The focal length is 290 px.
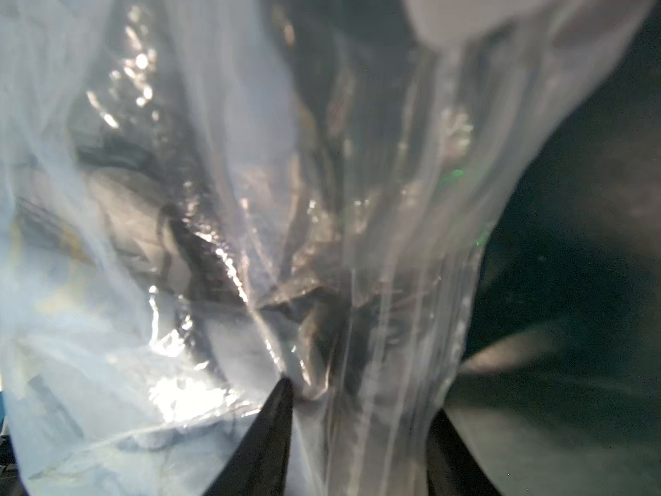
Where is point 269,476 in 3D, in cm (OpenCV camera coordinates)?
(-1.5, 5.1, 7.1)

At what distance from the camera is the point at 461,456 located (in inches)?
2.57

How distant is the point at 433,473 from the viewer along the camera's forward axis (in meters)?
0.08

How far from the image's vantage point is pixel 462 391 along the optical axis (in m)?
0.09

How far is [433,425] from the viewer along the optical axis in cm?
7.7

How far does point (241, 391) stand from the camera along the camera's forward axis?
127 mm

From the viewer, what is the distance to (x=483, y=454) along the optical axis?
9.4 cm

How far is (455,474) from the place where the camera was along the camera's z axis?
64 millimetres

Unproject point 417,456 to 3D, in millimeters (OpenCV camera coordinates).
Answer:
(30, 67, 99)

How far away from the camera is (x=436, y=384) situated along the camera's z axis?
9.5 cm

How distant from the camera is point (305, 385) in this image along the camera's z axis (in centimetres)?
10.6

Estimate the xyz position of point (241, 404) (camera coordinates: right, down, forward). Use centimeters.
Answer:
(-3.9, 6.3, 12.8)
